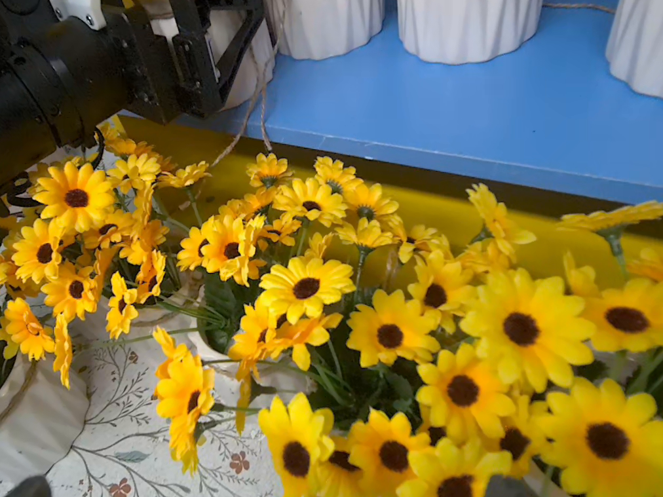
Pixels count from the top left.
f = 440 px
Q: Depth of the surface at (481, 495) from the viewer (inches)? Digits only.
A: 5.8
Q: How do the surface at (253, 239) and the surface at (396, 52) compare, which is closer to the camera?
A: surface at (253, 239)
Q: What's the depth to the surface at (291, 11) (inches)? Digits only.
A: 13.1
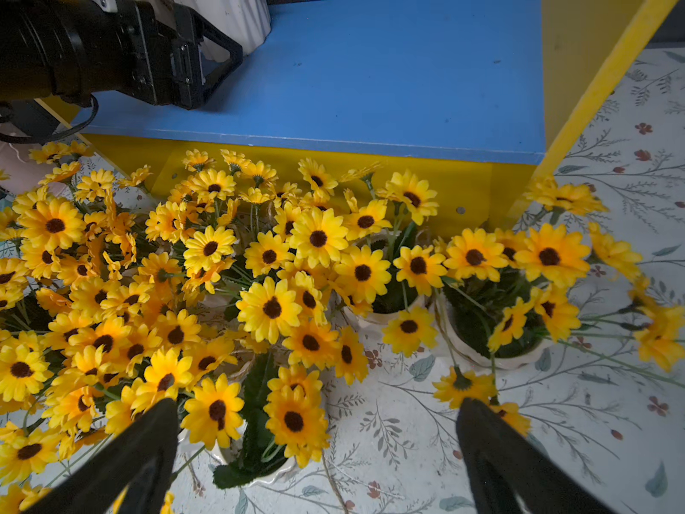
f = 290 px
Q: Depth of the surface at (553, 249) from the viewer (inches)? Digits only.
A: 7.2
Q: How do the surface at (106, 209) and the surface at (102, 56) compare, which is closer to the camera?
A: surface at (102, 56)
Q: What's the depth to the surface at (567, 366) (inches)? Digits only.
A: 11.3
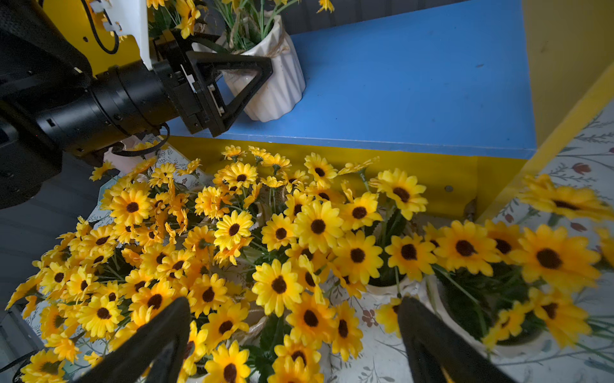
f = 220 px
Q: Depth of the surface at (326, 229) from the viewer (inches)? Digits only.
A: 6.8
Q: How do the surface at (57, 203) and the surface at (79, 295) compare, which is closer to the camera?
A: surface at (79, 295)
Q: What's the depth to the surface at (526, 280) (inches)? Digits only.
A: 5.1
